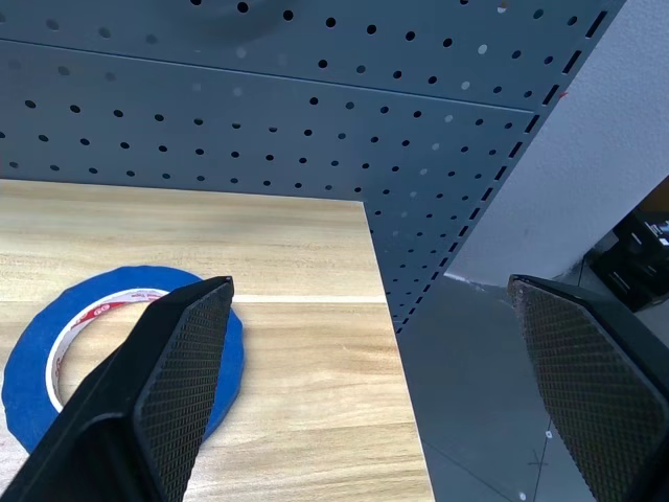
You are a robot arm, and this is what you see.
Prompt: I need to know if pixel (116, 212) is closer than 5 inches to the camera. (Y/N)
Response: N

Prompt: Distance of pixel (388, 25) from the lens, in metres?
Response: Roughly 0.238 metres.

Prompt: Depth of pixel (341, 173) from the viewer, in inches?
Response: Around 12.9 inches.

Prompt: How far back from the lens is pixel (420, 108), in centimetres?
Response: 28.9 centimetres.

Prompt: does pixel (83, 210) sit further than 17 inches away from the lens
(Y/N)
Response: N

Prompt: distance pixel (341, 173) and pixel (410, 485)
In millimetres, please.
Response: ~221 millimetres

